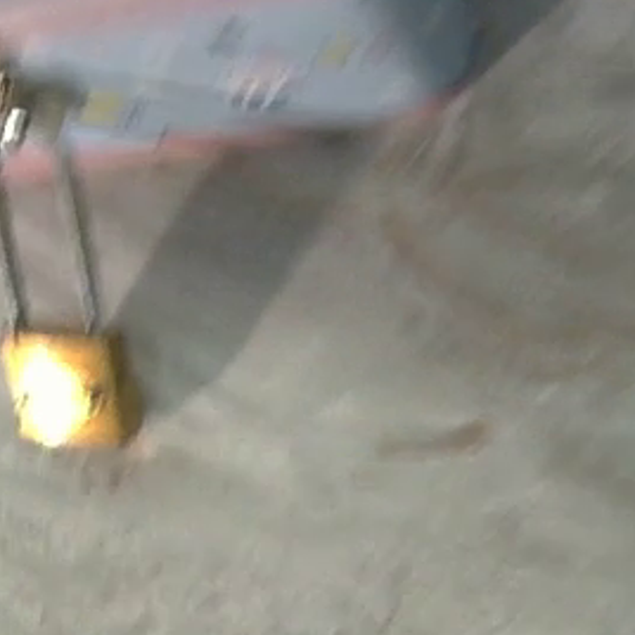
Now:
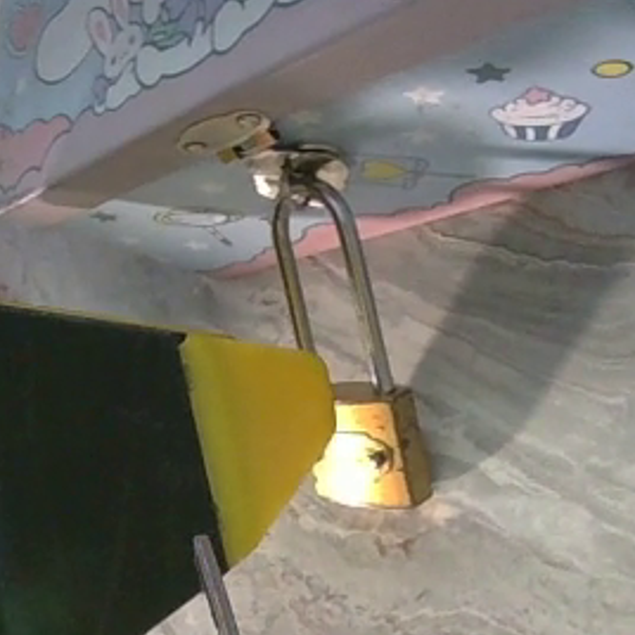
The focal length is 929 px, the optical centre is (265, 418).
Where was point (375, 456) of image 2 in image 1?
[92, 396]
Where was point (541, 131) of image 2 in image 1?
[258, 96]
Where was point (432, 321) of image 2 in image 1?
[135, 263]
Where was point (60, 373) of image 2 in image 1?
moved
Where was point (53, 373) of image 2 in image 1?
moved
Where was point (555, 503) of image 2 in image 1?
[258, 440]
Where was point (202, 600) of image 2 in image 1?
out of view
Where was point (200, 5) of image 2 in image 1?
out of view
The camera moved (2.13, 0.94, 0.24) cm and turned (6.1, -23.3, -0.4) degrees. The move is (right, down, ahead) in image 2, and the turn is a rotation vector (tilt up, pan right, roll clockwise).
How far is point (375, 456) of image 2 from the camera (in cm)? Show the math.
Match in image 1: (92, 396)
Lens distortion: small
Without the rotation = (92, 396) rotated by (-6.1, 23.3, 0.4) degrees = (475, 497)
Shift in x = 475 - 375 = 100 px
Pixels from centre = 475 - 265 = 210 px
Depth = (focal length · move right - pixels from centre · move ahead) / shift = (929 · 2.13 - 210 · 0.24) / 100 = (1978.77 - 50.4) / 100 = 1928.37 / 100 = 19.3 cm
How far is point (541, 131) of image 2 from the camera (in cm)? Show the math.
Match in image 1: (258, 96)
Lens distortion: small
Without the rotation = (258, 96) rotated by (-6.1, 23.3, 0.4) degrees = (653, 184)
Shift in x = 653 - 541 = 112 px
Pixels from centre = 653 - 265 = 388 px
Depth = (focal length · move right - pixels from centre · move ahead) / shift = (929 · 2.13 - 388 · 0.24) / 112 = (1978.77 - 93.12) / 112 = 1885.65 / 112 = 16.8 cm
